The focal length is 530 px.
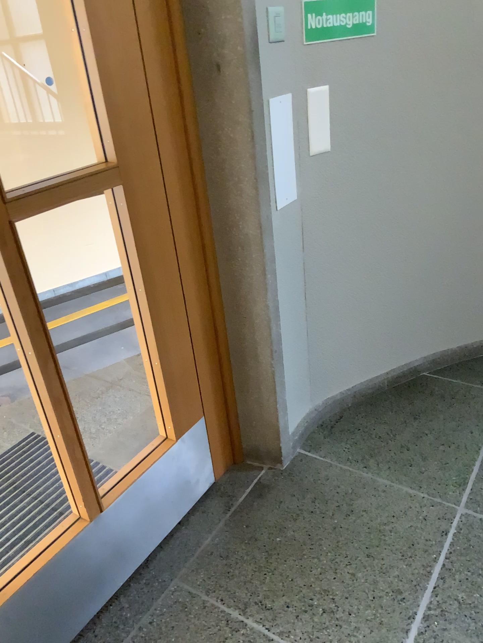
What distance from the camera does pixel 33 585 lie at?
1369 mm

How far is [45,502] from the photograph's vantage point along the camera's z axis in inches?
79.7

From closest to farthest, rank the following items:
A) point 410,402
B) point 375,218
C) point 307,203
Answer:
point 307,203, point 375,218, point 410,402

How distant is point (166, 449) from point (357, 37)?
1.48 meters

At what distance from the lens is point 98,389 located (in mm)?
2654

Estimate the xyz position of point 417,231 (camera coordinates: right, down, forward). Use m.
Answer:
(0.73, -0.34, 2.19)

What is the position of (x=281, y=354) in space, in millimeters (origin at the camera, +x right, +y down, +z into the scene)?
(146, 140, 1880)

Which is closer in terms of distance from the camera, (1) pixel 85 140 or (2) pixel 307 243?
(1) pixel 85 140

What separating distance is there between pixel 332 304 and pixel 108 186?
41.9 inches

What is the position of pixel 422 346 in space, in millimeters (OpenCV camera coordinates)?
(848, 150, 2484)

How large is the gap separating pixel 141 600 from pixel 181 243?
42.6 inches

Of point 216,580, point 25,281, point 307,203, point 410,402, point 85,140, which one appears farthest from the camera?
point 410,402

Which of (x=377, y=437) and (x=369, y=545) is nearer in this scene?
(x=369, y=545)

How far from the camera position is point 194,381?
1.82 meters

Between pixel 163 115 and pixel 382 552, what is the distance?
145 centimetres

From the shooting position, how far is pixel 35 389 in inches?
51.2

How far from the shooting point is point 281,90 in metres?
1.63

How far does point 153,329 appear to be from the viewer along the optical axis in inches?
62.3

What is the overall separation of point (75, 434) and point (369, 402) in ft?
4.50

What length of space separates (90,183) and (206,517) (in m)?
1.21

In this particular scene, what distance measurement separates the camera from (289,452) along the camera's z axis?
2.04 meters

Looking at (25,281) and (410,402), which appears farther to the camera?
(410,402)

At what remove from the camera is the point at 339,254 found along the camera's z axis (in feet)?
6.66
